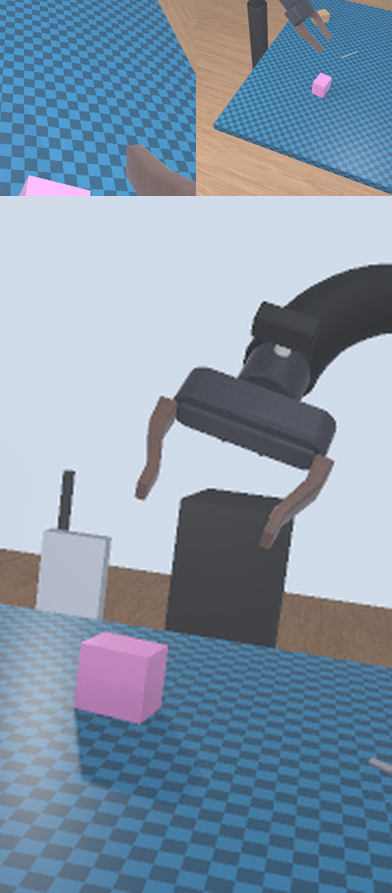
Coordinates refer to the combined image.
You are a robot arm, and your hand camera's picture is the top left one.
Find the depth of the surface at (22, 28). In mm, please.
449 millimeters

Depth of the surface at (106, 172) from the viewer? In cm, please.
35.6 centimeters

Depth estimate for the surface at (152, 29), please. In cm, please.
57.1 centimeters

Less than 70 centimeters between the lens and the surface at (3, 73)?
yep

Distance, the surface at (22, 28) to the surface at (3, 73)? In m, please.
0.100 meters

